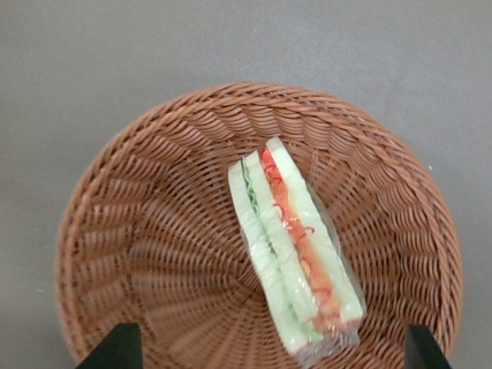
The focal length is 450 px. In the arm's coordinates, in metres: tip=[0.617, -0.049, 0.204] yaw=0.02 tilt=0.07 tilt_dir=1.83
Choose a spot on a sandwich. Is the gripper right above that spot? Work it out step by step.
Sandwich: at (296, 245)
Spot straight below the gripper: (290, 262)
Error right in the picture ≈ 0.003 m
Error up in the picture ≈ 0.008 m
Picture right, in the arm's axes = (cos(yaw), sin(yaw)) = (cos(0.02), sin(0.02)) = (1.000, 0.020)
Picture up, in the arm's axes = (-sin(yaw), cos(yaw)) = (-0.020, 1.000)
Move = error right × picture right + error up × picture up = 0.003 × (1.000, 0.020) + 0.008 × (-0.020, 1.000) = (0.003, 0.008) m
Target = tip + move = (0.617, -0.049) + (0.003, 0.008) = (0.620, -0.041) m
Length of the move = √(0.003² + 0.008²) = 0.009 m
Lined up (within 0.02 m)? 0.009 < 0.02, so yes
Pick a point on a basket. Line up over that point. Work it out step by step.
Basket: at (146, 253)
Spot straight below the gripper: (290, 262)
Error right in the picture ≈ -0.122 m
Error up in the picture ≈ -0.018 m (measured in the arm's xy plane; from this camera angle, the point appears above the landing spot)
Picture right, in the arm's axes = (cos(yaw), sin(yaw)) = (cos(0.02), sin(0.02)) = (1.000, 0.020)
Picture up, in the arm's axes = (-sin(yaw), cos(yaw)) = (-0.020, 1.000)
Move = error right × picture right + error up × picture up = -0.122 × (1.000, 0.020) + (-0.018) × (-0.020, 1.000) = (-0.122, -0.020) m
Target = tip + move = (0.617, -0.049) + (-0.122, -0.020) = (0.495, -0.069) m
Length of the move = √((-0.122)² + (-0.020)²) = 0.124 m
Lined up to begin with (within 0.02 m)? 0.124 ≥ 0.02, so no
